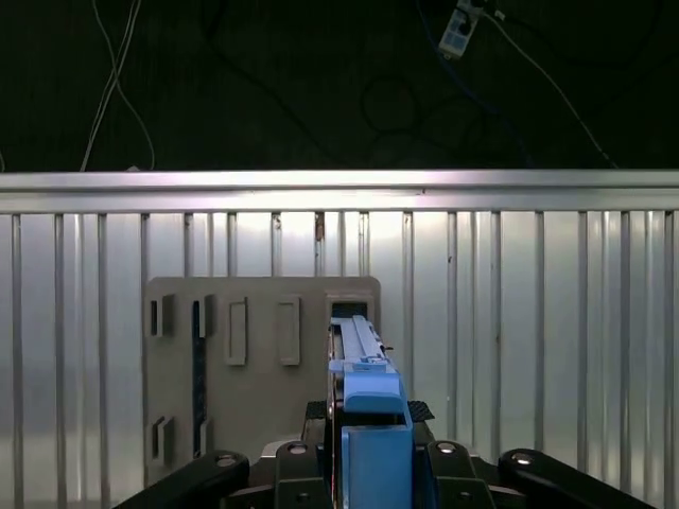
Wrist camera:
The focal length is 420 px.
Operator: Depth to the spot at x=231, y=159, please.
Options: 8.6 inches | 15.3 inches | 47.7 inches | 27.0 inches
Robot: 47.7 inches
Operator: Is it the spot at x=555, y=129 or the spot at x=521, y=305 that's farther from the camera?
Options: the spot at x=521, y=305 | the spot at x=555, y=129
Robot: the spot at x=555, y=129
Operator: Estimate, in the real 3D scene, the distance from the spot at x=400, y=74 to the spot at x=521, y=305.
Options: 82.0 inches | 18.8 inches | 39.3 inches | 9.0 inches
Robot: 39.3 inches
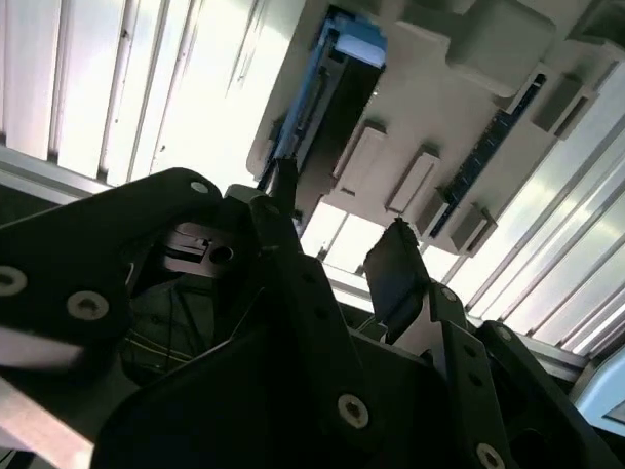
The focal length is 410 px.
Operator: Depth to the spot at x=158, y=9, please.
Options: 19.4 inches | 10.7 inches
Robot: 10.7 inches
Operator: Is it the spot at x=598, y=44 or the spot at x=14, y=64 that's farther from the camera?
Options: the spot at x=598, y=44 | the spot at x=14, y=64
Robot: the spot at x=14, y=64
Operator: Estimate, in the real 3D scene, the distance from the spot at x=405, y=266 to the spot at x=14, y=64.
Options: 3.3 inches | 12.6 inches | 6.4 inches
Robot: 12.6 inches
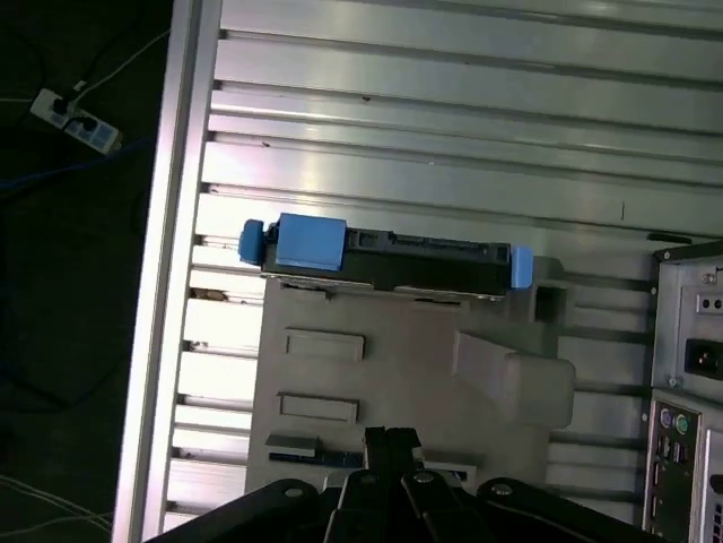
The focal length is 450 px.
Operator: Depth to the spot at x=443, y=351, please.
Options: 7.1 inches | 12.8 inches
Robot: 12.8 inches
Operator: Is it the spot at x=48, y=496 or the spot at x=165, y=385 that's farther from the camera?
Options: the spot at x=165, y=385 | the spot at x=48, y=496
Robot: the spot at x=48, y=496
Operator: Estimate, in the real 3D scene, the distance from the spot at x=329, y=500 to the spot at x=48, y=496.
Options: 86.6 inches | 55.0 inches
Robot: 55.0 inches
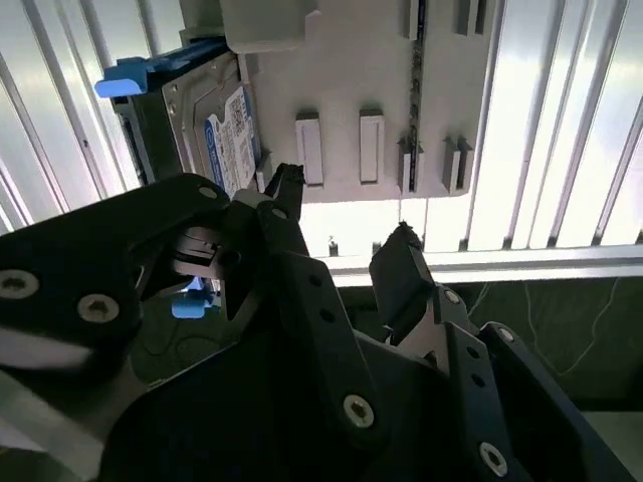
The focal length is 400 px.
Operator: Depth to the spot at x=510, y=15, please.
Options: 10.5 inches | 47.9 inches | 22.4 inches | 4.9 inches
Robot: 10.5 inches
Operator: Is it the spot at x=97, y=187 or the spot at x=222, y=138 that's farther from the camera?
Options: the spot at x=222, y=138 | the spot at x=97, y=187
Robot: the spot at x=97, y=187
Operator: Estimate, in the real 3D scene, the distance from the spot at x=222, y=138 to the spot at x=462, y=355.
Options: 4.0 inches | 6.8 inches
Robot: 6.8 inches
